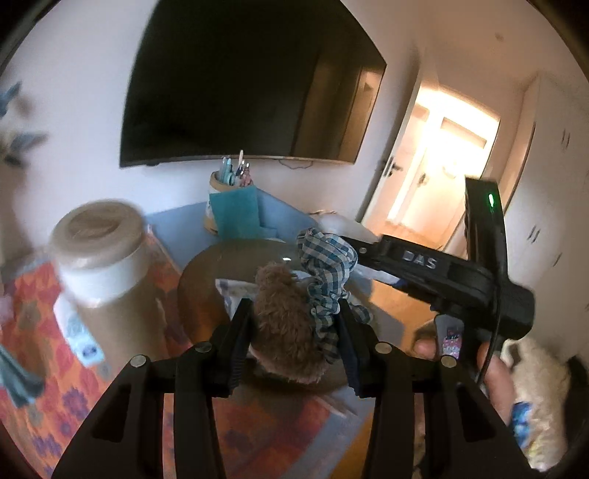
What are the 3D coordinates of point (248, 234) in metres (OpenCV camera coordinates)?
(-0.092, -0.029, 0.483)

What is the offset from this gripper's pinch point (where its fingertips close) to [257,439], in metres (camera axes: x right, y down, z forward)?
(-0.036, 0.174, 0.048)

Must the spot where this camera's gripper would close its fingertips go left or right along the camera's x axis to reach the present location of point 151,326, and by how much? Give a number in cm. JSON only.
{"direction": "left", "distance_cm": 10.6}

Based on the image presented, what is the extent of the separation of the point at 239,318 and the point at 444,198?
11.054 feet

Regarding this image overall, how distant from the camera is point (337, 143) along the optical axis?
789 millimetres

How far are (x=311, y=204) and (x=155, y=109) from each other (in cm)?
89.2

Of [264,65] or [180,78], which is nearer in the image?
[180,78]

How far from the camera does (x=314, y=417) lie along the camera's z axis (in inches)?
8.53

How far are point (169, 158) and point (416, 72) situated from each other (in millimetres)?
1953

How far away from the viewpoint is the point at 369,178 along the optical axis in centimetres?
153.2

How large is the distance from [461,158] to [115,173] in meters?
3.361

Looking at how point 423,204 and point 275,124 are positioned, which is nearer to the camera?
point 275,124

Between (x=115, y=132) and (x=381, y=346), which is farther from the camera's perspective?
(x=115, y=132)

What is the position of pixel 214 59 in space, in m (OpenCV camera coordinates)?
(-0.136, -0.332, 0.281)

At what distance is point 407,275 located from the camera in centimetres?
13.1

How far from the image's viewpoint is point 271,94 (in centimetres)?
43.1

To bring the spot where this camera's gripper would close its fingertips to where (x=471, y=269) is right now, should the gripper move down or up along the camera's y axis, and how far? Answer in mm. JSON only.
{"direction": "up", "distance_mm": 22}

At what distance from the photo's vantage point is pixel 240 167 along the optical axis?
47.3 centimetres

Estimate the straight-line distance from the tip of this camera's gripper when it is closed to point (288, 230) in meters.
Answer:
0.443

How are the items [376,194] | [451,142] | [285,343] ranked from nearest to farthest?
[285,343]
[376,194]
[451,142]

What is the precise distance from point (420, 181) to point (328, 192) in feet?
7.627

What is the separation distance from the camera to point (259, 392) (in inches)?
9.05

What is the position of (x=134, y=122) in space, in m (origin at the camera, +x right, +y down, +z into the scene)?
(-0.247, -0.196, 0.254)

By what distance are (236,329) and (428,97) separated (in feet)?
8.032

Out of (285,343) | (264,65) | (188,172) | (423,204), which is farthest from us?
(423,204)

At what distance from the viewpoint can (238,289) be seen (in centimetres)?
30.4

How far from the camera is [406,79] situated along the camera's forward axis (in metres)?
1.134
